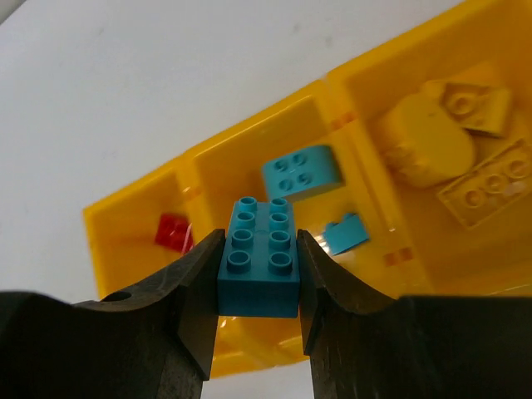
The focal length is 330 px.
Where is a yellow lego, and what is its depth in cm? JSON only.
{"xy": [479, 107], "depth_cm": 22.3}
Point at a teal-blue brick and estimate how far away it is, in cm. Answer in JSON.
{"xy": [259, 268], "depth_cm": 12.4}
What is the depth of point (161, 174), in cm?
26.0
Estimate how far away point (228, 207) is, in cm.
25.8
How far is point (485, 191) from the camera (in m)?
0.22
